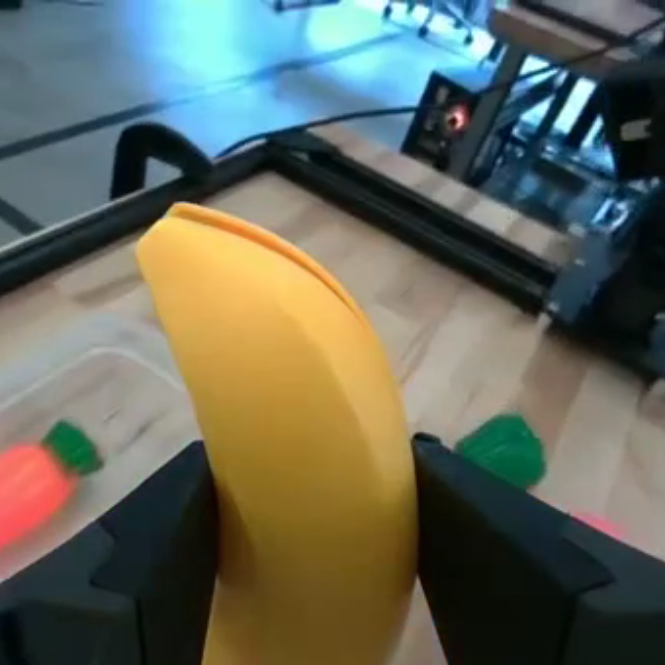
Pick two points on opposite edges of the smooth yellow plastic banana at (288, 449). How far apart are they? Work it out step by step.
Physical size ≈ 2.6 cm
Edge pixels: (212, 461), (407, 433)
Apparent size = sqrt((407 - 212)^2 + (461 - 433)^2) = 197 px
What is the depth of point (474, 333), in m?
0.527
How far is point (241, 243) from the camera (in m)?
0.079
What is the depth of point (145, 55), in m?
3.073
